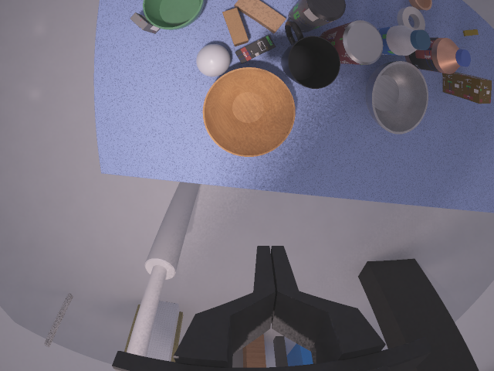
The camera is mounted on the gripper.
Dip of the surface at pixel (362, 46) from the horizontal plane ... 0°
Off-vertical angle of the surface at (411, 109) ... 21°
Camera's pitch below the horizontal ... 61°
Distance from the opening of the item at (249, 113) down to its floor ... 2.3 inches
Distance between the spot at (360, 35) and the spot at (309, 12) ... 3.0 inches
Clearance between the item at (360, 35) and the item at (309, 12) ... 0.7 inches
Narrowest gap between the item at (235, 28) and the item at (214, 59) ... 0.6 inches
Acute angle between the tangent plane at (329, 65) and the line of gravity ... 3°
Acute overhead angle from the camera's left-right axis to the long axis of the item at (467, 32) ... 23°
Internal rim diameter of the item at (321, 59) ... 3.0 inches
